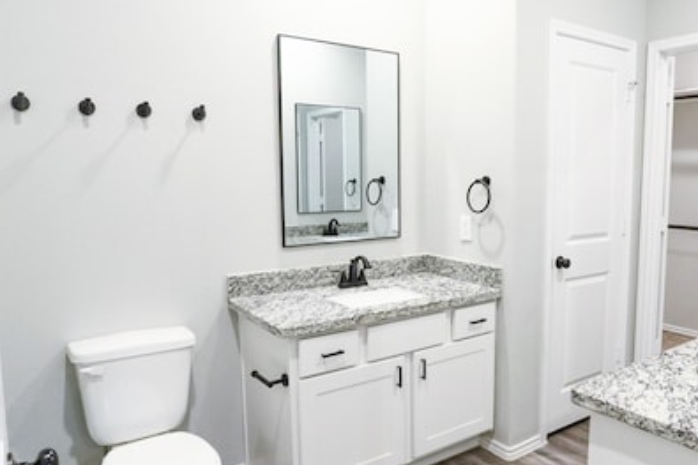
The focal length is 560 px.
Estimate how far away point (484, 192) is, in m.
2.749
